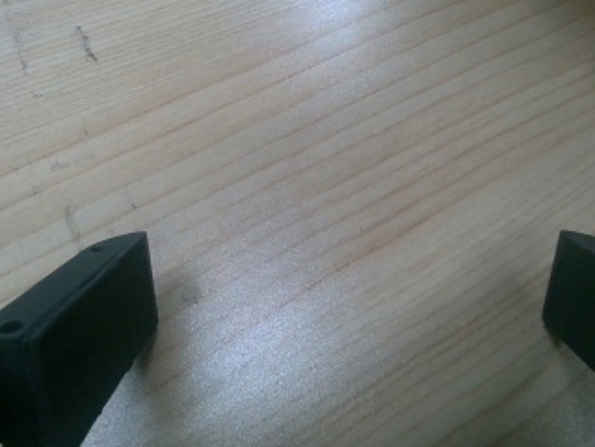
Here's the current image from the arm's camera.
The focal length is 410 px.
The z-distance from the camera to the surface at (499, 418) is 88 millimeters.
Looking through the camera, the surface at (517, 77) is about 132 millimeters away.
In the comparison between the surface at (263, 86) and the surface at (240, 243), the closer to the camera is the surface at (240, 243).
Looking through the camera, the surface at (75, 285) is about 65 millimeters away.
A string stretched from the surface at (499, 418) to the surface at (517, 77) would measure 106 millimeters.
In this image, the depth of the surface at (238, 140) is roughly 122 millimeters.
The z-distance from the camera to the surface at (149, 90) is 132 millimeters.
